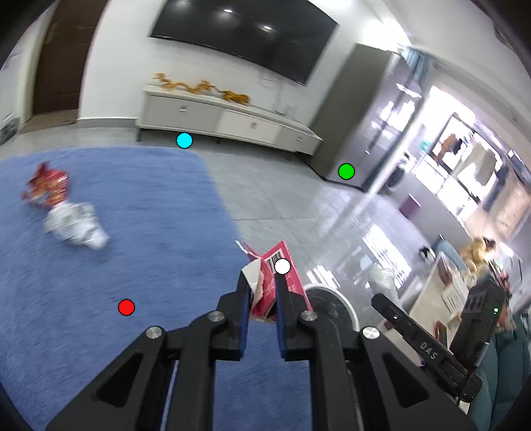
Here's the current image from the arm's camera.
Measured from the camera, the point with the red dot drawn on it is 160mm away.
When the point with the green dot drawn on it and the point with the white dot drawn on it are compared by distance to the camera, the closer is the point with the white dot drawn on it.
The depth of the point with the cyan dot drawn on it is 1490mm.
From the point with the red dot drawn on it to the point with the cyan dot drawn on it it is 1612mm.
